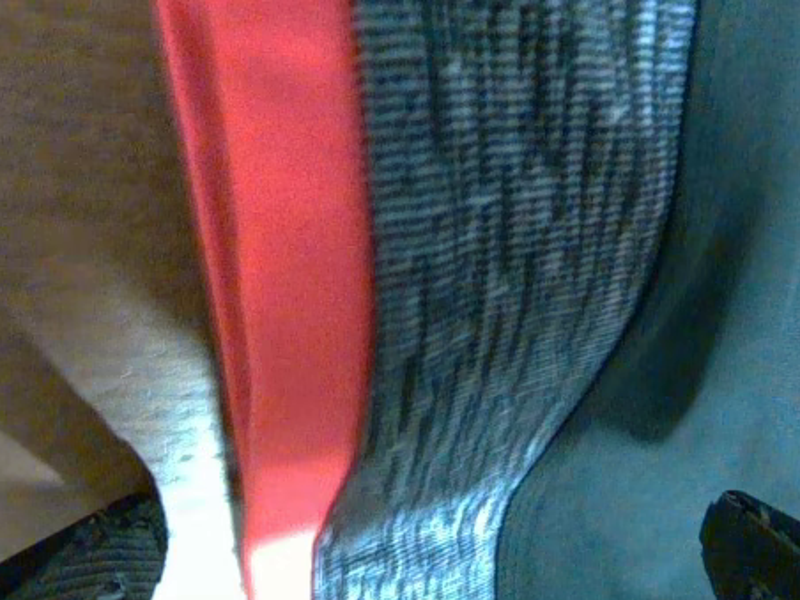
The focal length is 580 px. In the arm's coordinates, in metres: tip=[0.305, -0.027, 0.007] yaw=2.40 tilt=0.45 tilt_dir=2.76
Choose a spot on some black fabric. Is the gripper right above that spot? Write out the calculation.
Black fabric: pixel (795, 383)
Where the gripper would land: (390, 464)
Gap right in the picture ≈ 0.117 m
Gap up in the picture ≈ -0.001 m
Picture right, in the arm's axes = (cos(yaw), sin(yaw)) = (cos(2.40), sin(2.40)) = (-0.737, 0.675)
Picture up, in the arm's axes = (-sin(yaw), cos(yaw)) = (-0.675, -0.737)
Move = gap right × picture right + gap up × picture up = 0.117 × (-0.737, 0.675) + (-0.001) × (-0.675, -0.737) = (-0.086, 0.080) m
Goal = tip + move = (0.305, -0.027) + (-0.086, 0.080) = (0.219, 0.053) m
Distance to move = √((-0.086)² + 0.080²) = 0.117 m
Lined up (within 0.02 m)? 0.117 ≥ 0.02, so no
